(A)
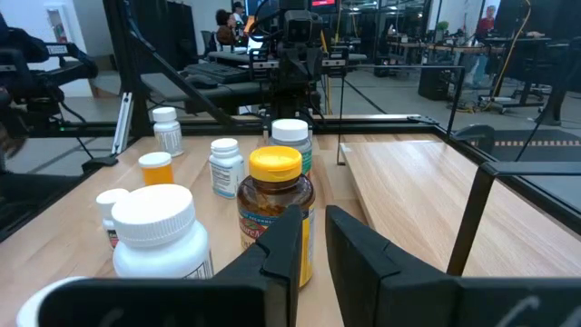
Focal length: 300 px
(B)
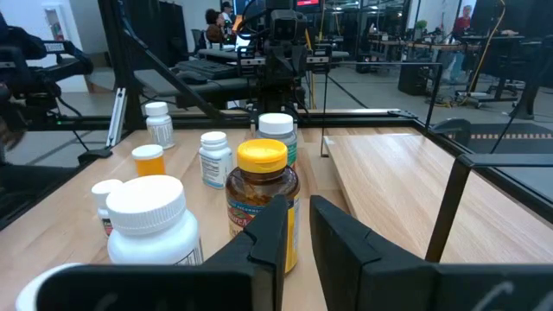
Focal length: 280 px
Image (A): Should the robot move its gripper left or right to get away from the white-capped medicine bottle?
Right

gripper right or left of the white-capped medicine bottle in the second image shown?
Right

